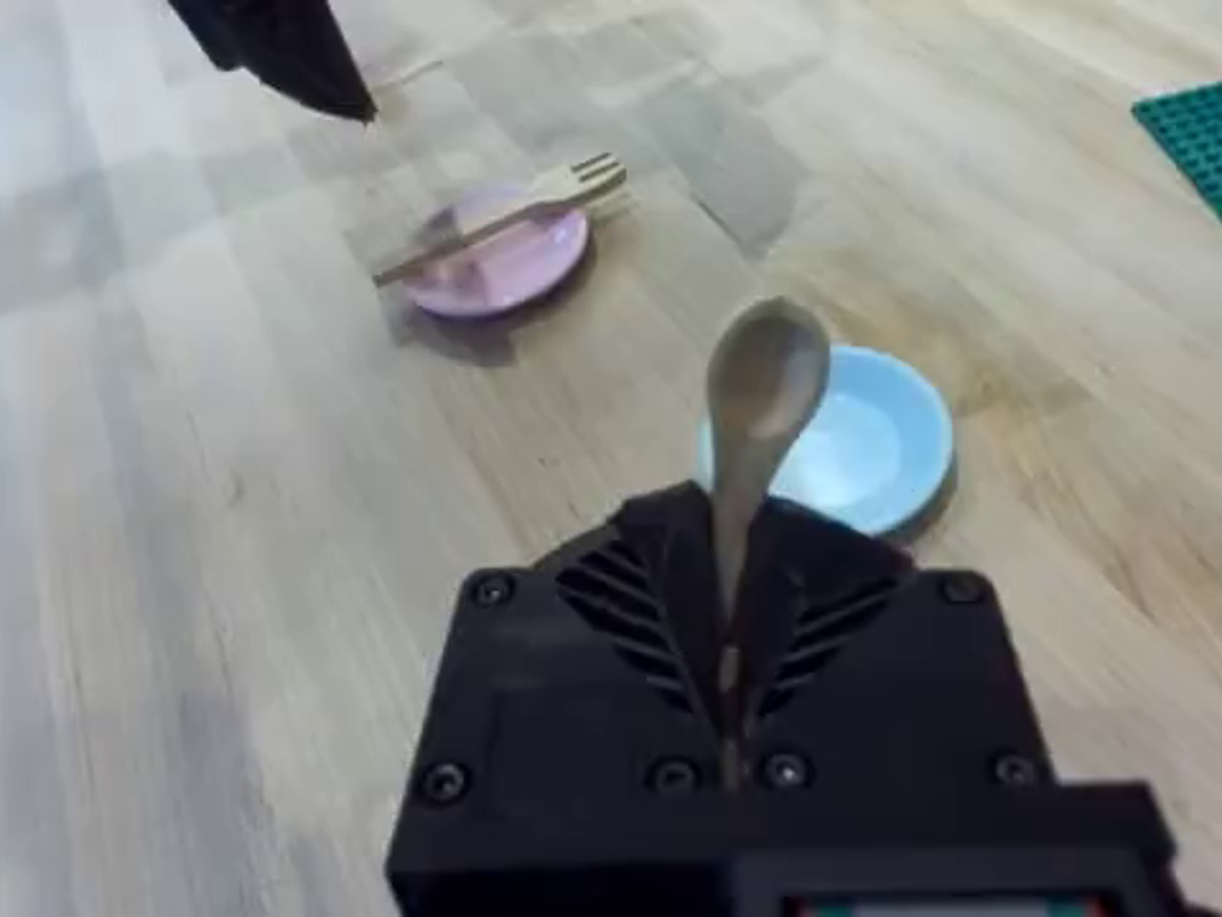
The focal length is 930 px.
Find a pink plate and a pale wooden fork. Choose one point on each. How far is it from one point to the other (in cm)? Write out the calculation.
Pink plate: pixel (490, 278), depth ≈ 37.7 cm
Pale wooden fork: pixel (568, 187), depth ≈ 38.9 cm
Difference in the image plane ≈ 5.0 cm
Depth difference = 38.9 - 37.7 = 1.2 cm
Straight-line distance = √(difference in the image plane² + depth difference²) = √(5.0² + 1.2²) = 5.1 cm
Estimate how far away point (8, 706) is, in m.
0.291
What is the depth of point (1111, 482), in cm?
28.1
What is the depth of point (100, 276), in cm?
43.2
